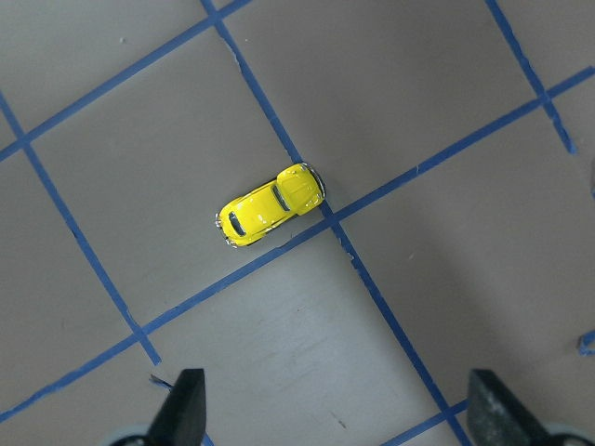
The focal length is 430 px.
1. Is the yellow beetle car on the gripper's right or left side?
left
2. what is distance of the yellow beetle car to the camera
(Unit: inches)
15.2
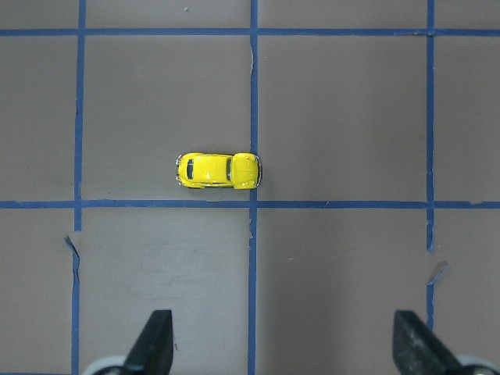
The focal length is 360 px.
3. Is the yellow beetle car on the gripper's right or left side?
left
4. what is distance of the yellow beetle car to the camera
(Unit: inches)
18.1
